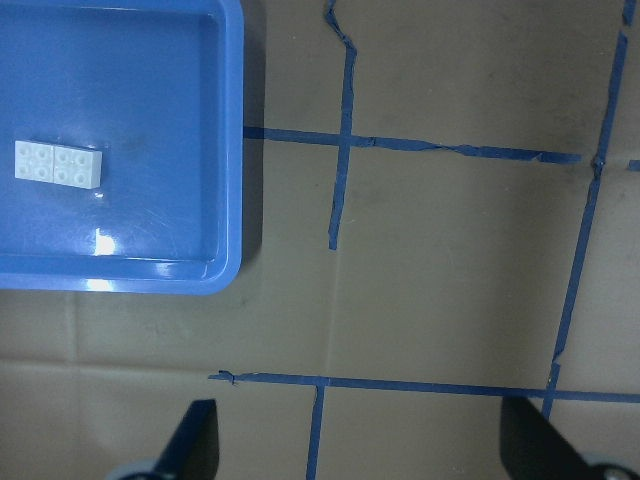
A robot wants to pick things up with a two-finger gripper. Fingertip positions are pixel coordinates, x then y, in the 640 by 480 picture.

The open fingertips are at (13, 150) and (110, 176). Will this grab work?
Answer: Yes

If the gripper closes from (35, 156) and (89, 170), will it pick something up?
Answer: No

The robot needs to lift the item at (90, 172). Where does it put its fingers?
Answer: [[61, 193], [63, 132]]

